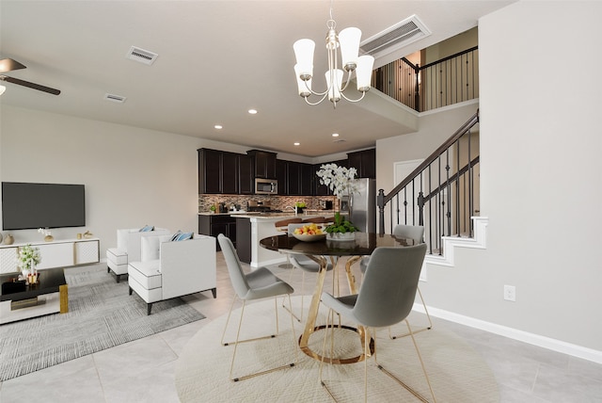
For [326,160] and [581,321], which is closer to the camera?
[581,321]

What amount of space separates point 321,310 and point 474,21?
129 inches

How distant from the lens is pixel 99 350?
2.26 metres

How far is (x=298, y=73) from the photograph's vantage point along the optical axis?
2.06m

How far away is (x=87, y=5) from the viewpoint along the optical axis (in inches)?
89.6

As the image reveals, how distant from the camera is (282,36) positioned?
108 inches

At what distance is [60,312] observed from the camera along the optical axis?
2.99 meters

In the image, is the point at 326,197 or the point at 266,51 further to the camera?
the point at 326,197

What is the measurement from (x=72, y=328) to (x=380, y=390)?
2841 millimetres

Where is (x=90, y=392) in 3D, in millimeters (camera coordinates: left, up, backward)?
(1329, -1204, -1761)

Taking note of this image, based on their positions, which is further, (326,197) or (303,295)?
(326,197)

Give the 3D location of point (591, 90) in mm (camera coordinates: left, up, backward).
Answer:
(-2214, 843, -2125)

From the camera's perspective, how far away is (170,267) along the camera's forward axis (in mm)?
3088

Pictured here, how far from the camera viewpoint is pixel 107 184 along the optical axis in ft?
18.4

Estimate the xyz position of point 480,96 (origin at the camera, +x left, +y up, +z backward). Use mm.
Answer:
(-1726, 1011, -2684)

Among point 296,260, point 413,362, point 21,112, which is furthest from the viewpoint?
point 21,112

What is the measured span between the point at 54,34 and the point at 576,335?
523cm

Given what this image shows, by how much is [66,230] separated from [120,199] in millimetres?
1039

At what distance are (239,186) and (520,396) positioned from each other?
6.61 metres

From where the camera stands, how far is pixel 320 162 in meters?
9.34

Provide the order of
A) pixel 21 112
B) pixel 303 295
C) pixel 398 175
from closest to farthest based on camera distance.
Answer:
pixel 303 295
pixel 21 112
pixel 398 175

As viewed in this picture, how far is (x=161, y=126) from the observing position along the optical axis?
5875mm

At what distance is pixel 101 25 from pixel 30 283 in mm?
2729
